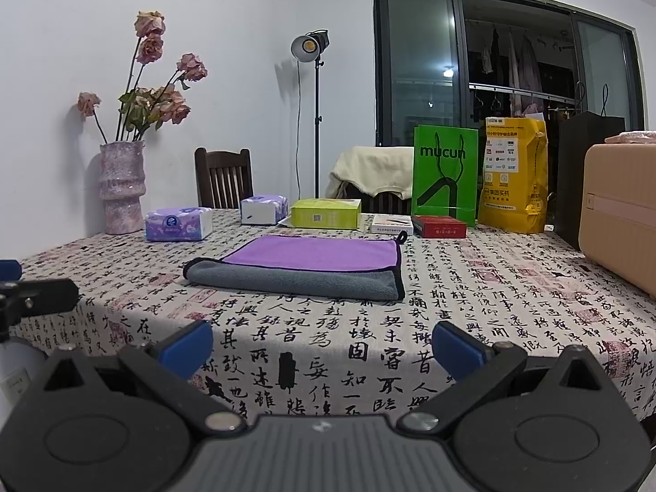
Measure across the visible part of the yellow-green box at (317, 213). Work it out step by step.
Actual size: about 16.6 cm
Endpoints: (291, 213), (360, 214)
Size in the image = sqrt((360 - 291)^2 + (214 - 213)^2) = 69 px
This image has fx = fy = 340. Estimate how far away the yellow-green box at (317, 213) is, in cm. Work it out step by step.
Distance from the camera = focal length * actual size / size in the image = 340 * 16.6 / 69 = 81.8 cm
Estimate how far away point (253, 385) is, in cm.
31.7
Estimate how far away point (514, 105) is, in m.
2.80
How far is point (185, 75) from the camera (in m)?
0.85
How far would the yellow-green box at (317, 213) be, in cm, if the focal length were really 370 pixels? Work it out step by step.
Distance from the camera = focal length * actual size / size in the image = 370 * 16.6 / 69 = 89.0 cm
